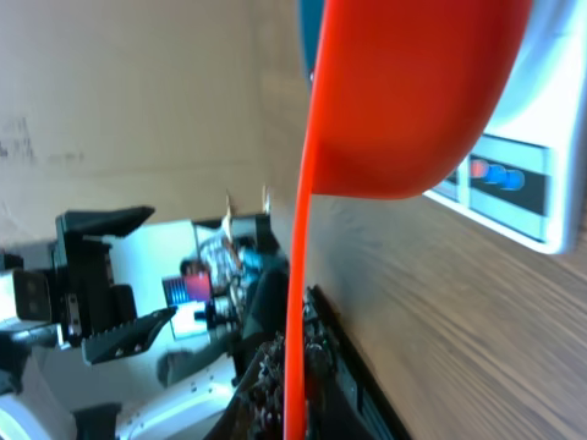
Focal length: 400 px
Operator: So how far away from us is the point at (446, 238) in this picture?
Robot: 32.7 cm
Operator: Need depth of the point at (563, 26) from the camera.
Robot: 17.5 cm
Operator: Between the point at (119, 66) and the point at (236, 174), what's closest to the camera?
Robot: The point at (119, 66)
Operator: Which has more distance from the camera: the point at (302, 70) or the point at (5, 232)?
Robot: The point at (5, 232)
